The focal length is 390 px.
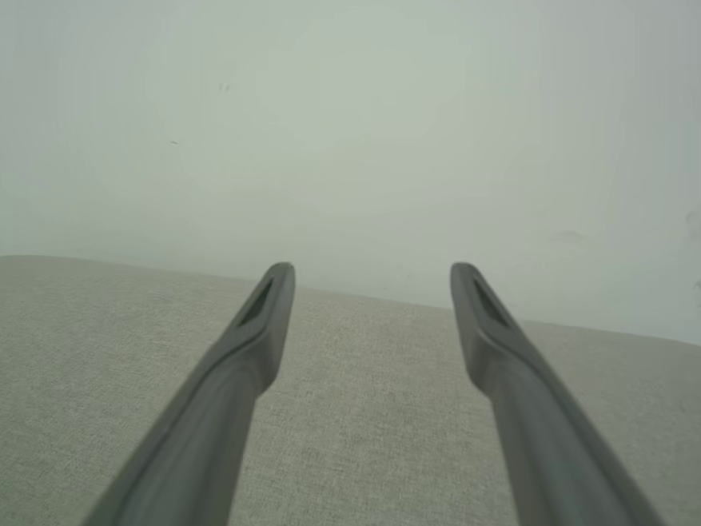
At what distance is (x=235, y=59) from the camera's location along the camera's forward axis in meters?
0.585

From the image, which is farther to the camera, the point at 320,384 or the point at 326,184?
the point at 326,184

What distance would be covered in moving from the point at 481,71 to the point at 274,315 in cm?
53.4

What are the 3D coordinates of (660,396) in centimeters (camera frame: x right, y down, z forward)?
(27.9, 12.0, 33.3)

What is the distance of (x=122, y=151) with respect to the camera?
0.694 meters

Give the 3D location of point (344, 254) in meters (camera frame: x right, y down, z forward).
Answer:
(-0.009, -0.015, 0.659)

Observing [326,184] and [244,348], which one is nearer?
[244,348]

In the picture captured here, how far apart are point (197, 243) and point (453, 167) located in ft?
1.554

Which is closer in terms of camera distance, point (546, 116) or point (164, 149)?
point (546, 116)

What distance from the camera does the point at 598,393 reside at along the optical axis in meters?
0.333

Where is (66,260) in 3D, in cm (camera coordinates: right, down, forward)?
(-44.2, -0.5, 61.7)

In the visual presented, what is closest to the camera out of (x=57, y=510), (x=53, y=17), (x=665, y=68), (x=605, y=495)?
(x=605, y=495)

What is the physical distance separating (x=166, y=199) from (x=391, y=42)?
1.532ft

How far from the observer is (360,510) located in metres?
0.236

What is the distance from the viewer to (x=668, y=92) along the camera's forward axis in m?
0.460

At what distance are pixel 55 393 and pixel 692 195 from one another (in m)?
0.752

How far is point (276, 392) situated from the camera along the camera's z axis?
324 millimetres

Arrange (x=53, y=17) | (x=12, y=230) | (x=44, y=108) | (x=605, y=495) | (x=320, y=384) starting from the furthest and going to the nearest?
(x=12, y=230) → (x=44, y=108) → (x=53, y=17) → (x=320, y=384) → (x=605, y=495)

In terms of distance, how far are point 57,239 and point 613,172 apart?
1012 mm

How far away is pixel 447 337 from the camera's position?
411 mm

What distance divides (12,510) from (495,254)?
58.2 cm

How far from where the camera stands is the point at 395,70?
1.752 feet

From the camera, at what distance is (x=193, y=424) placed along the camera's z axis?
6.7 cm
